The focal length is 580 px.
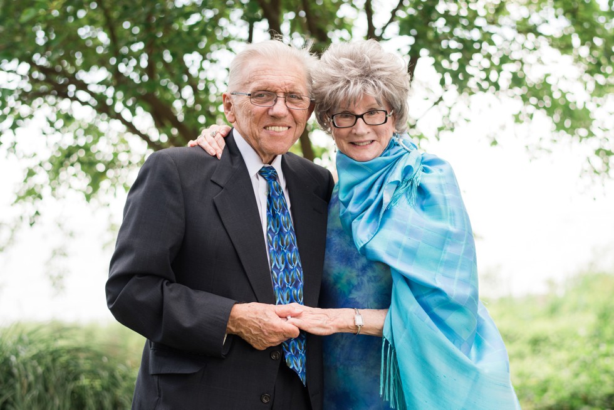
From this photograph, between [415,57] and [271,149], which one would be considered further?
[415,57]

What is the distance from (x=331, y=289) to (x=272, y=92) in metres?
0.83

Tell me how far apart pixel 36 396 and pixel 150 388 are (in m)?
2.36

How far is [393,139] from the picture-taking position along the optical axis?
238 centimetres

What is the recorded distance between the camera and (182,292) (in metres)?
1.96

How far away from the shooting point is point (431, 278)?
2.07 meters

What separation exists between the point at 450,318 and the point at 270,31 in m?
2.71

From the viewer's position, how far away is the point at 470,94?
12.5ft

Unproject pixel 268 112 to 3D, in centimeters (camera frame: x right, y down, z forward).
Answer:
(-15, -36, 223)

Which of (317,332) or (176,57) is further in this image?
(176,57)

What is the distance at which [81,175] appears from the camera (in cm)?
480

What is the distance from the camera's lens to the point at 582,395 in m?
5.89

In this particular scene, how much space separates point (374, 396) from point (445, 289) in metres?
0.57

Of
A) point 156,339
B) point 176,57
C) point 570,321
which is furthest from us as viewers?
point 570,321

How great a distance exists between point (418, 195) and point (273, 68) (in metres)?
0.75

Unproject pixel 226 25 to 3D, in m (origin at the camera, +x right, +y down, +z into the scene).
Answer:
(-0.61, -1.35, 4.34)

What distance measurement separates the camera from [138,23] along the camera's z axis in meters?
3.55

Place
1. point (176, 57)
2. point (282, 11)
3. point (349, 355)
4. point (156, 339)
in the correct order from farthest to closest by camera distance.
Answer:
point (282, 11) → point (176, 57) → point (349, 355) → point (156, 339)

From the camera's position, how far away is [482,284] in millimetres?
9820

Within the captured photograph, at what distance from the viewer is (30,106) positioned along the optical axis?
4090 mm

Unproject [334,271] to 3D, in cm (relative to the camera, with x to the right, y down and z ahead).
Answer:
(11, 27, 237)

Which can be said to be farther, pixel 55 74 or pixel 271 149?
pixel 55 74

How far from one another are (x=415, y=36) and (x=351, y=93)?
1.46 m
